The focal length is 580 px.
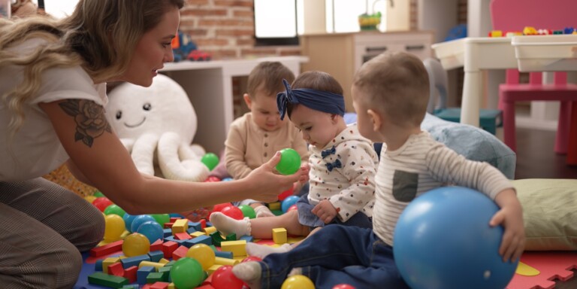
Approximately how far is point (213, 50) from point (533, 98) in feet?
8.47

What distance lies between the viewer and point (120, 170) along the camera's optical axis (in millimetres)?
1608

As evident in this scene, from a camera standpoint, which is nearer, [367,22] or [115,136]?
[115,136]

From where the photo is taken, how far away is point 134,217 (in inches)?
96.2

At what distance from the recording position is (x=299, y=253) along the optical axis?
1693 mm

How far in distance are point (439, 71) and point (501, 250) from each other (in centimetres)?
256

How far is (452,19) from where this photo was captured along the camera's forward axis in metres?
6.09

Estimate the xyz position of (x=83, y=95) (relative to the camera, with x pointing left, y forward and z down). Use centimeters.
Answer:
(56, 158, -13)

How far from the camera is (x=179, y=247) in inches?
82.4

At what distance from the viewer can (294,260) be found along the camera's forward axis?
1.69 m

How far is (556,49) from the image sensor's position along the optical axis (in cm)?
242

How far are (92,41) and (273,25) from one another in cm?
397

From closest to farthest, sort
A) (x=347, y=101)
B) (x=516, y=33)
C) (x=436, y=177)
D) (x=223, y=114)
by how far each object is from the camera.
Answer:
(x=436, y=177) < (x=516, y=33) < (x=223, y=114) < (x=347, y=101)

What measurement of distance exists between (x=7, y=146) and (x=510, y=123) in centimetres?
307

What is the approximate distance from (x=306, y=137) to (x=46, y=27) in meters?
0.93

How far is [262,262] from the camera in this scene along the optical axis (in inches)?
64.7

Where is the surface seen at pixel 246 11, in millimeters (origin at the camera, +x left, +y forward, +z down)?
(375, 5102, -1170)

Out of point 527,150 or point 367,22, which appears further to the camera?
point 367,22

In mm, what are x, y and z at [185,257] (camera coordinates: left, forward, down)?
(339, 1914, 372)

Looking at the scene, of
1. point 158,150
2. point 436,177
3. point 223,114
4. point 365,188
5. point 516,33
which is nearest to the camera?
point 436,177

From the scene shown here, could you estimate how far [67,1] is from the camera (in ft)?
14.6

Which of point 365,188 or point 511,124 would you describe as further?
point 511,124

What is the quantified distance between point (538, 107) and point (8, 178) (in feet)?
16.1
